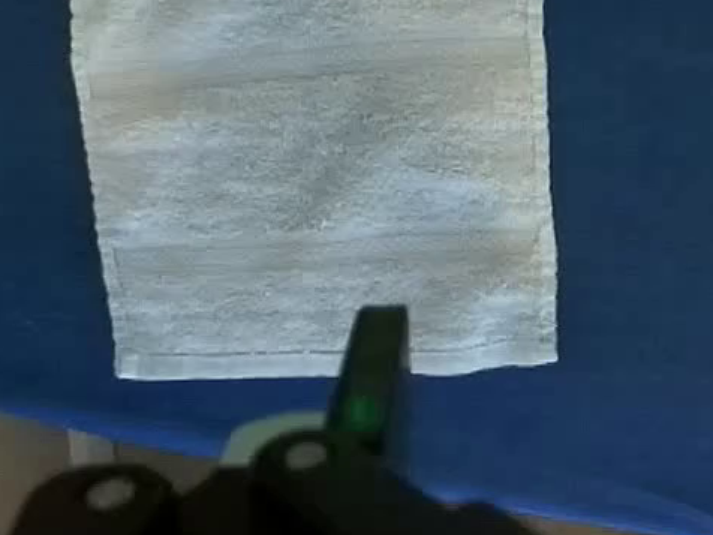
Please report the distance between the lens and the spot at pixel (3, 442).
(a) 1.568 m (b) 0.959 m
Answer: (a) 1.568 m
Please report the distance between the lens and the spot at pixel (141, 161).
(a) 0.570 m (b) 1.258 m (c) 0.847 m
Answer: (a) 0.570 m
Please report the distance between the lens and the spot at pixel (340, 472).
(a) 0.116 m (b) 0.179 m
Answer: (a) 0.116 m
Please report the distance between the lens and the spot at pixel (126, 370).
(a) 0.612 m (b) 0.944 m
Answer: (a) 0.612 m
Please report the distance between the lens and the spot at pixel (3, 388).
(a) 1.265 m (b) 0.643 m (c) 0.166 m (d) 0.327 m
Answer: (b) 0.643 m
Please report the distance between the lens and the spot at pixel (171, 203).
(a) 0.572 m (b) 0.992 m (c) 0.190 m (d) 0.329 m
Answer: (a) 0.572 m
